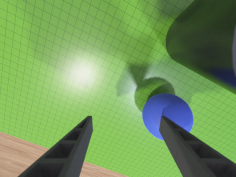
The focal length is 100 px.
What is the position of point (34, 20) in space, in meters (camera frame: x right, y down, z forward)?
(-0.099, -0.081, 0.124)

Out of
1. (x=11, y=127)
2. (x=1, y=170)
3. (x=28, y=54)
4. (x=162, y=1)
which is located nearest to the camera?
(x=162, y=1)

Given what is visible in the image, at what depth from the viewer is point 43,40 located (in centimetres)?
13.1

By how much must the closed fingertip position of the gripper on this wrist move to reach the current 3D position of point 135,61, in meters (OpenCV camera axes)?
(0.015, -0.069, 0.035)

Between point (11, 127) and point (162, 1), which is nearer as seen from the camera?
point (162, 1)

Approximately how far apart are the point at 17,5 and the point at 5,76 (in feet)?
0.312

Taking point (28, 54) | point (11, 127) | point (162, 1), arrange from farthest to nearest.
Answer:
point (11, 127)
point (28, 54)
point (162, 1)

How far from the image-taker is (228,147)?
0.593 feet

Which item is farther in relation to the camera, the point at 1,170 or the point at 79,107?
the point at 1,170

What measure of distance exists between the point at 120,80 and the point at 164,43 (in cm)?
7.1

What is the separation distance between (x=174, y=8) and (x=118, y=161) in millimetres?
254

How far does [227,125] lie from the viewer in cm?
16.6

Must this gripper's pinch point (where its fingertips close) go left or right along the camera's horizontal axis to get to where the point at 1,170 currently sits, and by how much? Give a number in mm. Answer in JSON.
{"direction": "left", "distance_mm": 1364}

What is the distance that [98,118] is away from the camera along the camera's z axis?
0.552ft

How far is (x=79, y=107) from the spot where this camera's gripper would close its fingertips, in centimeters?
9.1

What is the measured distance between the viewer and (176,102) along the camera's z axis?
110mm

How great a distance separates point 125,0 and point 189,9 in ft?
0.223

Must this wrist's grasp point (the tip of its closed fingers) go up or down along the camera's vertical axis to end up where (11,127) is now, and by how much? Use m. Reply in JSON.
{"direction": "down", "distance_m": 0.034}

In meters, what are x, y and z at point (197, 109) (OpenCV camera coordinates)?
(0.120, 0.031, 0.158)

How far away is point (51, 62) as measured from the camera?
0.459 feet

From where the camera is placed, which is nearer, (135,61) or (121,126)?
(135,61)

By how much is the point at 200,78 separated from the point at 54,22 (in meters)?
0.199

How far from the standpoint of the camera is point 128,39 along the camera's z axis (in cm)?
12.8

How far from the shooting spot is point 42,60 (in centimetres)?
14.0

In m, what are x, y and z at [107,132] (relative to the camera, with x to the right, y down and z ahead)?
(-0.017, 0.076, 0.178)

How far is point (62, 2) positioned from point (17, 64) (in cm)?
10.1

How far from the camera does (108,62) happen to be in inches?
5.43
